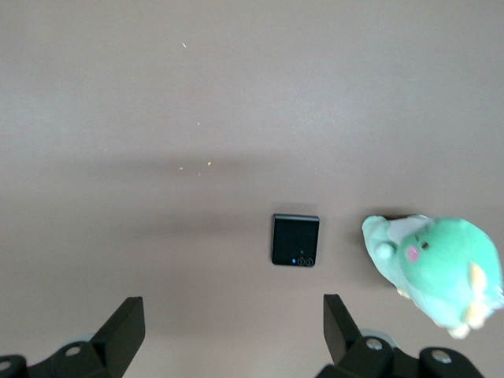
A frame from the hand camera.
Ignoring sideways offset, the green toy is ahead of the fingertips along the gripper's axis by 14.3 cm.
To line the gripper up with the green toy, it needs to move 20.6 cm to the right.
